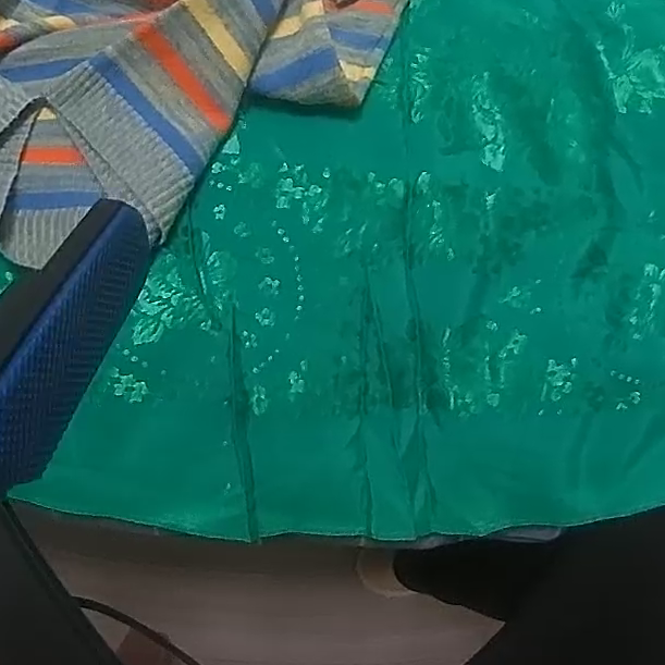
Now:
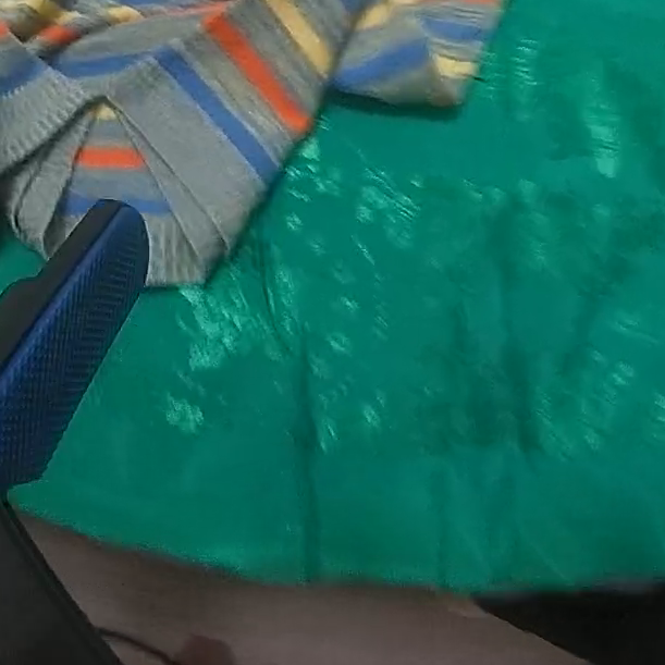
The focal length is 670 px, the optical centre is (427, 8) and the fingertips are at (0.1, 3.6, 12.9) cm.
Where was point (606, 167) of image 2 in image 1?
[493, 161]
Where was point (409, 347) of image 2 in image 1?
[327, 321]
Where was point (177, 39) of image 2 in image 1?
[111, 47]
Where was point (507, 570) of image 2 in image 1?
[427, 523]
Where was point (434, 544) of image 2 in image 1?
[360, 501]
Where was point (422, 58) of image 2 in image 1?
[331, 64]
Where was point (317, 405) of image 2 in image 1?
[249, 376]
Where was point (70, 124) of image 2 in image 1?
[14, 125]
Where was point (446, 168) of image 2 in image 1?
[352, 161]
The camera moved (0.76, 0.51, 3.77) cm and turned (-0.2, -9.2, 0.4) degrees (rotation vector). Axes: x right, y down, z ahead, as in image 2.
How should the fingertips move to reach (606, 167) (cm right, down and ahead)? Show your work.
Match in image 1: (493, 161)
Lens distortion: small
Corrected for the turn = (493, 161) rotated by (0.2, 9.2, -0.4) degrees = (605, 162)
Disparity in y = 162 - 167 = -5 px, too small to triangulate
Depth by eye ≈ 29.8 cm
Right of the camera ≈ 8.4 cm
Down from the camera ≈ 7.4 cm
Offset = (right, down, depth) - fingertips = (8.4, 7.4, 29.8) - (0.1, 3.6, 12.9) = (8.3, 3.8, 16.9) cm
Between the fingers? no
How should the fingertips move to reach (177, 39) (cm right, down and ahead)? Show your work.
Match in image 1: (111, 47)
Lens distortion: too large to triangulate
Depth by eye ≈ 30.6 cm
Right of the camera ≈ -12.0 cm
Down from the camera ≈ 1.5 cm
Offset = (right, down, depth) - fingertips = (-12.0, 1.5, 30.6) - (0.1, 3.6, 12.9) = (-12.1, -2.1, 17.7) cm
Between the fingers? no
